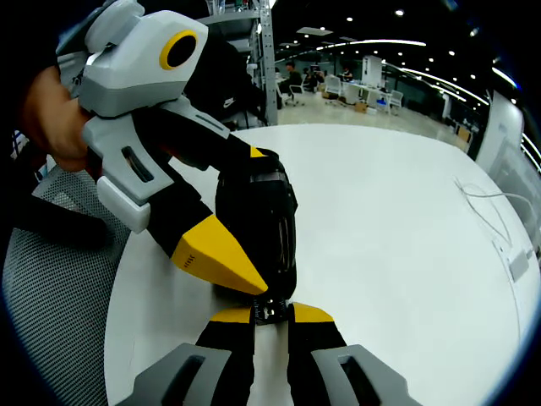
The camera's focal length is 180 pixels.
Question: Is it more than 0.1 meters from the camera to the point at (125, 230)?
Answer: Yes

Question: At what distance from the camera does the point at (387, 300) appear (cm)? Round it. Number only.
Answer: 12

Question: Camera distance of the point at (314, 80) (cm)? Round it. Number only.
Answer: 349

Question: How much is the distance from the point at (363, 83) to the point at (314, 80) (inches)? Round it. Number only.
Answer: 50

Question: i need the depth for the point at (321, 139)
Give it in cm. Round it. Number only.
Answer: 34

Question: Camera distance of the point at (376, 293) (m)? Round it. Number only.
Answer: 0.12

